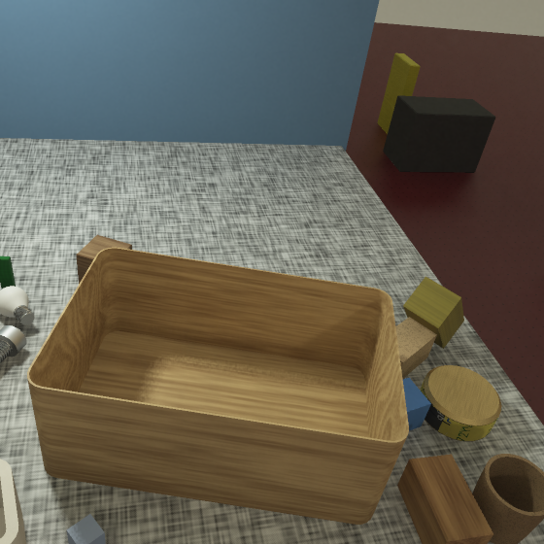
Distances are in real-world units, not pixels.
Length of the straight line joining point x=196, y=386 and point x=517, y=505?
34.2 cm.

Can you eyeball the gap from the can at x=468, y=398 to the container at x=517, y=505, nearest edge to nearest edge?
5.4 cm.

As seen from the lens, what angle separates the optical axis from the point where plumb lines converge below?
53 degrees.

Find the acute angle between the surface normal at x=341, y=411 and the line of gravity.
0 degrees.

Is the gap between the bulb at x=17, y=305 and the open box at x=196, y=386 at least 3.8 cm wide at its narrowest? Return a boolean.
True

